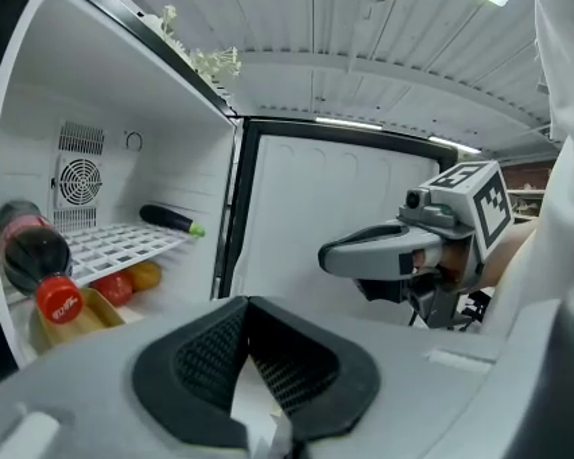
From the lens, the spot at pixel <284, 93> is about 126 in away.
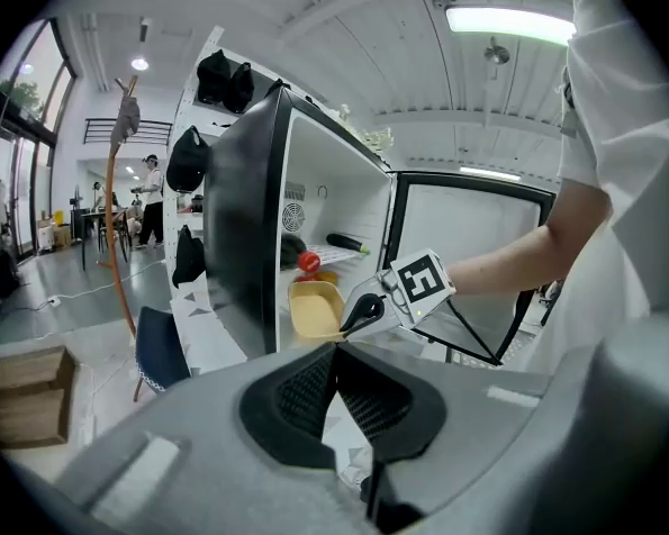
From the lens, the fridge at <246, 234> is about 9 in away.
